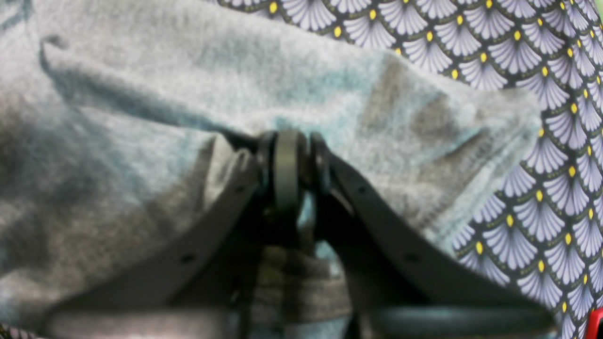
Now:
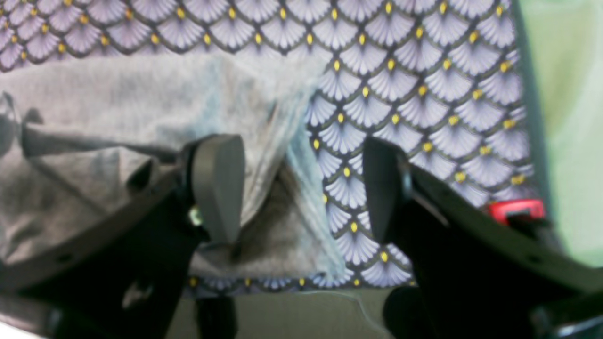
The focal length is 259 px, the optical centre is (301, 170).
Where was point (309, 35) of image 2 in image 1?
[454, 69]
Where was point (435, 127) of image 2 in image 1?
[581, 217]
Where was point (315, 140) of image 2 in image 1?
hidden
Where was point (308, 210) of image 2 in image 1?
hidden
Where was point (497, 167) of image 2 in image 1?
out of view
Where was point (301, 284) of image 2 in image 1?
out of view
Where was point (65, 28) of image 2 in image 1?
out of view
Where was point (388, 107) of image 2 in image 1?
[534, 178]
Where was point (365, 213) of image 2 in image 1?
hidden
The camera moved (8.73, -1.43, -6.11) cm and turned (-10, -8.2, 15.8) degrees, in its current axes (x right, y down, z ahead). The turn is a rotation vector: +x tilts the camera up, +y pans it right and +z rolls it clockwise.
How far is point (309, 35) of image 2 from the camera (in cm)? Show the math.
In image 1: (454, 69)
Lens distortion: small
Without the rotation = (454, 69) rotated by (10, 8.2, -15.8) degrees = (481, -55)
Shift in x = 481 - 309 = 172 px
Pixels from centre = 481 - 301 = 180 px
Depth = (focal length * move right - pixels from centre * move ahead) / shift = (259 * 8.73 - 180 * (-6.11)) / 172 = (2261.07 - (-1099.8)) / 172 = 3360.87 / 172 = 19.5 cm
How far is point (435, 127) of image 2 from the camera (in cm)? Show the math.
In image 1: (581, 217)
Lens distortion: too large to triangulate
Estimated depth ≈ 18.4 cm
